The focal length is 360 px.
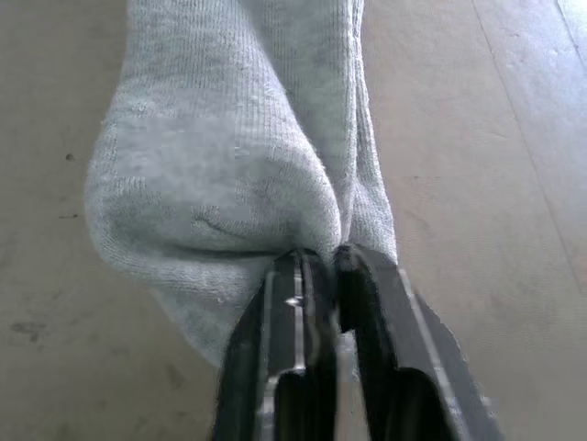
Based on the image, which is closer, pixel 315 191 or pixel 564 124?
pixel 315 191

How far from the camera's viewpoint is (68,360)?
90 millimetres

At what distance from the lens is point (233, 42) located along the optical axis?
0.099 m

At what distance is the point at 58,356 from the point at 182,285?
0.039m

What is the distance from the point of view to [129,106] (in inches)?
3.70

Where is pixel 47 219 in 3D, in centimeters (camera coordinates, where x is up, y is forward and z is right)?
(0.0, 9.8, -6.8)

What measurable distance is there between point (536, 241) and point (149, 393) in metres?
0.122

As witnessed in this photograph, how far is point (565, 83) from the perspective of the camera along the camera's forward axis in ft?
0.427

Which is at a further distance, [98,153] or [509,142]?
[509,142]

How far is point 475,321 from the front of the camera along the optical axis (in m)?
0.104

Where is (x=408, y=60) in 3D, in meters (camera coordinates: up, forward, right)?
(0.054, 0.123, 0.040)

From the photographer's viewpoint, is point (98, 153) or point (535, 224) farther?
point (535, 224)

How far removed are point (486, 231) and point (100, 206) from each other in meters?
0.110

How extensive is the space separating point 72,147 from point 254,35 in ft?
0.204

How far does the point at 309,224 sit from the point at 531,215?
77 mm

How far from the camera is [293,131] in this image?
0.094 m

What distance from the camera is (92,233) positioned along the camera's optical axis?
0.085 meters

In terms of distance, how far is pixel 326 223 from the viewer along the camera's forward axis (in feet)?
0.302

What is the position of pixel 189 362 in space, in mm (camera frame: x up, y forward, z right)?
(-37, 91, -27)

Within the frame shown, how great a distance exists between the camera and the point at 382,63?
0.120m

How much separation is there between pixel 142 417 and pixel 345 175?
0.268 ft
